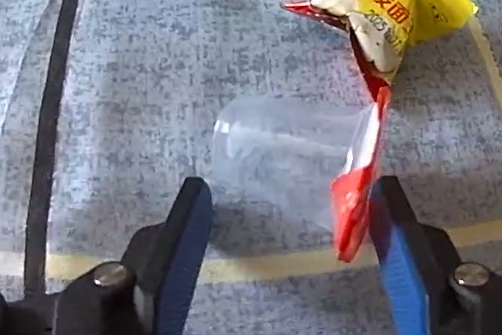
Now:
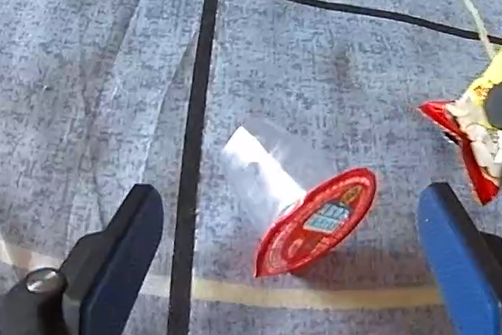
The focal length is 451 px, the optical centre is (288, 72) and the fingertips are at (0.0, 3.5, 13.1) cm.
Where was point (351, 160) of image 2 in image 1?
[239, 94]
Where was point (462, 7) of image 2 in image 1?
out of view
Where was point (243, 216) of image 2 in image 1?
[103, 176]
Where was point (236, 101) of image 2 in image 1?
[101, 43]
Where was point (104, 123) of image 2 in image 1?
out of view
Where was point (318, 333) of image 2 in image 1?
[197, 315]
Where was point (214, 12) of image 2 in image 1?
out of view
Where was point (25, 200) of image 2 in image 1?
out of view
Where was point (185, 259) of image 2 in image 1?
[39, 231]
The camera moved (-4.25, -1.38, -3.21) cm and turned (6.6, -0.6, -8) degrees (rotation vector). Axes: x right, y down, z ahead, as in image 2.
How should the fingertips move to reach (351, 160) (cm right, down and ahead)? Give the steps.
Match in image 1: (239, 94)
Lens distortion: small
With the camera's turn undone = (239, 94) rotated by (-6.6, 0.6, 8) degrees = (237, 140)
Shift in x = 237 - 351 = -114 px
Pixels from centre = 237 - 288 = -51 px
Depth = (focal length * move right - pixels from centre * move ahead) / shift = (451 * (-4.25) - (-51) * (-3.21)) / (-114) = (-1916.75 - 163.71) / (-114) = -2080.46 / (-114) = 18.2 cm
Right of the camera = (x - centre x) * depth / focal length = (351 - 288) * 18.2 / 451 = 2.5 cm
Down from the camera = (y - centre y) * depth / focal length = (160 - 72) * 18.2 / 451 = 3.6 cm
From the fingertips = (right, down, depth) - fingertips = (2.5, 3.6, 18.2) - (0.0, 3.5, 13.1) = (2.5, 0.1, 5.1) cm
Between the fingers? no
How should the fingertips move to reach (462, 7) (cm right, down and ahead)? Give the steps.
Match in image 1: out of view, so can't triangulate
Depth: about 28.2 cm
Right of the camera: about 11.6 cm
Down from the camera: about -4.3 cm
From the fingertips = (right, down, depth) - fingertips = (11.6, -4.3, 28.2) - (0.0, 3.5, 13.1) = (11.6, -7.8, 15.1) cm
Between the fingers? no
